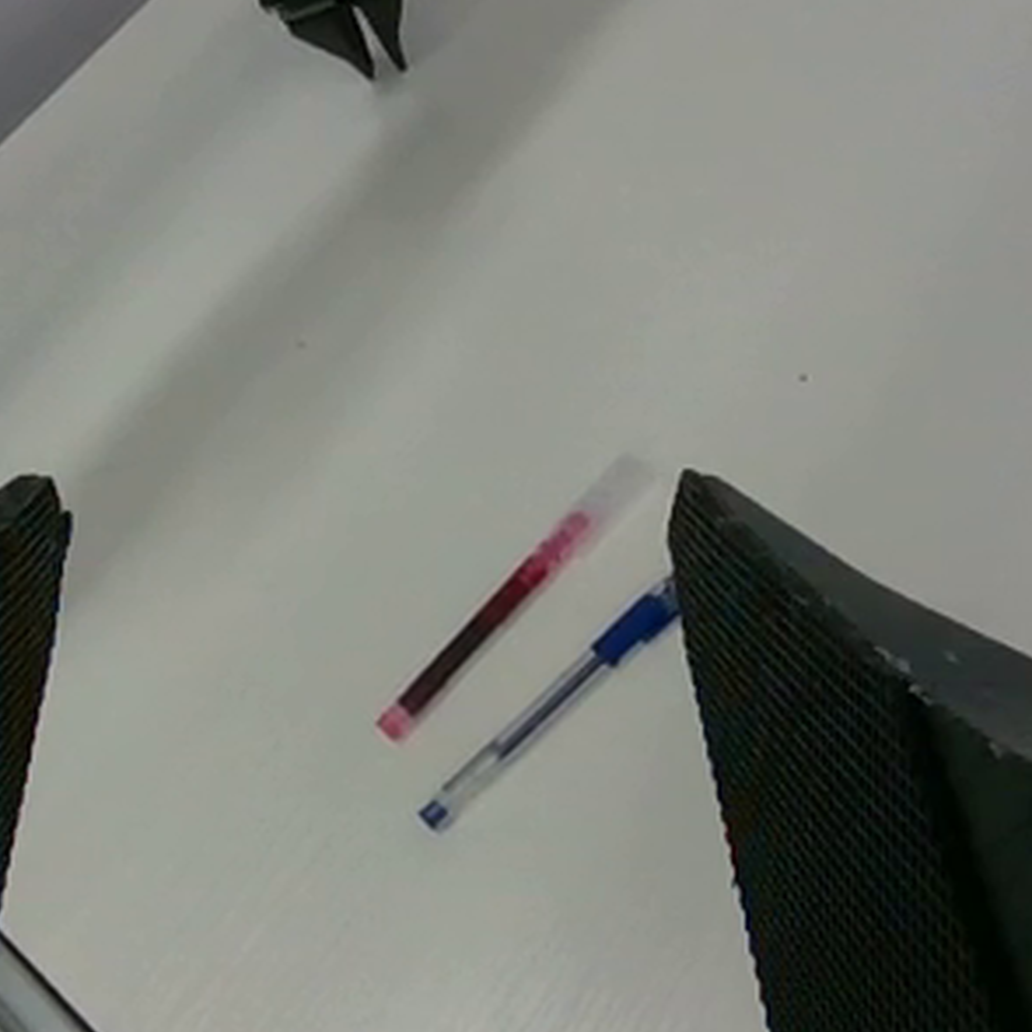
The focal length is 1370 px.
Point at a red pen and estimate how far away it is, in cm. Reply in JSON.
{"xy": [617, 488], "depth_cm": 53.5}
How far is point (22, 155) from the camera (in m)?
0.846
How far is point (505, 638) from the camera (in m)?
0.511
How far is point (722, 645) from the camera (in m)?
0.128
